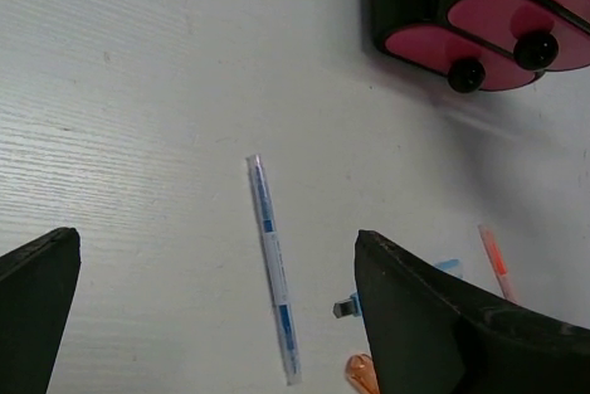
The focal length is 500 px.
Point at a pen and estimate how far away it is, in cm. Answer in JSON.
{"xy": [282, 309], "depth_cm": 33.0}
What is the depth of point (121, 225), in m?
0.283
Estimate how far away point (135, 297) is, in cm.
28.0
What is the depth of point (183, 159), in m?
0.311
